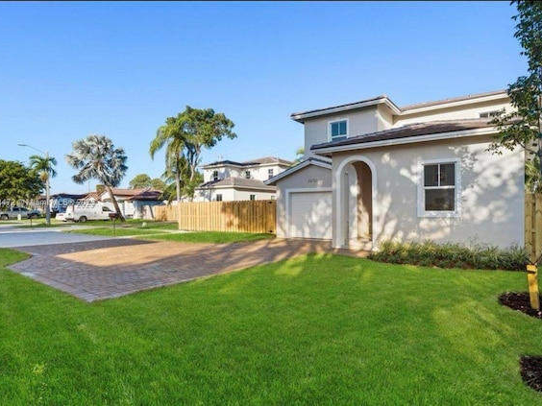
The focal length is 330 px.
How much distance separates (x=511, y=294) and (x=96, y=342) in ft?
22.0

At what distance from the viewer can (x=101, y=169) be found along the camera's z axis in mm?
38605

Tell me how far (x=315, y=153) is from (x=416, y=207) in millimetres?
4290

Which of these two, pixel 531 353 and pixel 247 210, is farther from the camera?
pixel 247 210

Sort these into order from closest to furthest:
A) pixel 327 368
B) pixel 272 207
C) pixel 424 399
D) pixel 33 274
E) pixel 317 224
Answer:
pixel 424 399, pixel 327 368, pixel 33 274, pixel 317 224, pixel 272 207

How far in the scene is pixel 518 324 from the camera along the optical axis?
171 inches

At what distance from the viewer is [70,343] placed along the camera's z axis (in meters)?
3.93

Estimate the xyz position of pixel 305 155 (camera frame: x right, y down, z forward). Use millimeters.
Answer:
(2060, -2836, 19705)

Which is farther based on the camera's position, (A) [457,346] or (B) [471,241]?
(B) [471,241]

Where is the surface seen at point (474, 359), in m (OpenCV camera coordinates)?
(2.14, 1.64, 3.41)

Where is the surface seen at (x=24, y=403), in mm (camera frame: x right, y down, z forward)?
(-2044, 1666, 2781)

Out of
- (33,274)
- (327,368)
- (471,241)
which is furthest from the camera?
(471,241)

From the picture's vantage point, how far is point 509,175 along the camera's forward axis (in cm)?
925

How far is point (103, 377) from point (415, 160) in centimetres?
1042

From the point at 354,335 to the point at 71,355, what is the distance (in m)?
3.21

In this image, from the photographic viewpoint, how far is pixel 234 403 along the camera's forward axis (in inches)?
106

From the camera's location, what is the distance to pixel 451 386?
2902 millimetres

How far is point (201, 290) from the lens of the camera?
6367mm

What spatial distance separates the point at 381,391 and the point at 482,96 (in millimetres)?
17356

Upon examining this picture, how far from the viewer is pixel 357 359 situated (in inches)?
134

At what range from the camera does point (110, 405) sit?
272cm

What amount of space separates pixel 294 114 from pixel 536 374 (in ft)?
57.3
